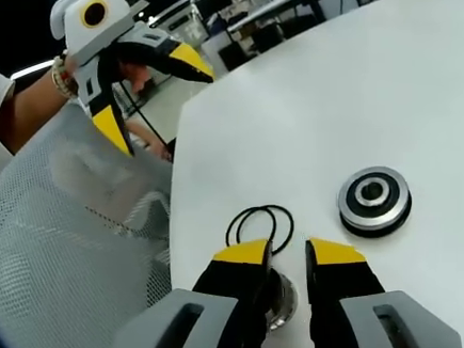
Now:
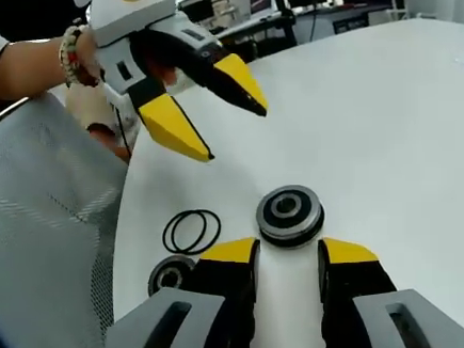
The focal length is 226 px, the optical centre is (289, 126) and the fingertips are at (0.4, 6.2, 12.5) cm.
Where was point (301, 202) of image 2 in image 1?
[388, 187]
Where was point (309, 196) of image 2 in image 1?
[396, 180]
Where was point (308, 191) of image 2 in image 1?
[394, 174]
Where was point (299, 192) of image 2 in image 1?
[384, 175]
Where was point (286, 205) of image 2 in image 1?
[372, 191]
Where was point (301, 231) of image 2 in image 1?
[390, 221]
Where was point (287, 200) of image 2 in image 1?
[373, 185]
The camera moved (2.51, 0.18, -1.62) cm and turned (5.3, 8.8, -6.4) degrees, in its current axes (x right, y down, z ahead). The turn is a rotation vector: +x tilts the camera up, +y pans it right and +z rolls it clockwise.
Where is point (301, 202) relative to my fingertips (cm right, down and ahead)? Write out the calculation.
In image 1: (388, 187)
Lens distortion: too large to triangulate
Depth by eye ≈ 13.6 cm
Right of the camera ≈ 0.8 cm
Down from the camera ≈ 4.8 cm
From the fingertips = (right, down, depth) − fingertips = (0.8, 4.8, 13.6) − (0.4, 6.2, 12.5) = (0.4, -1.4, 1.1) cm
Between the fingers? maybe
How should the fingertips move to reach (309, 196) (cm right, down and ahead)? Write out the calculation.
In image 1: (396, 180)
Lens distortion: too large to triangulate
Depth by eye ≈ 14.0 cm
Right of the camera ≈ 1.3 cm
Down from the camera ≈ 4.5 cm
From the fingertips = (right, down, depth) − fingertips = (1.3, 4.5, 14.0) − (0.4, 6.2, 12.5) = (0.9, -1.7, 1.5) cm
Between the fingers? maybe
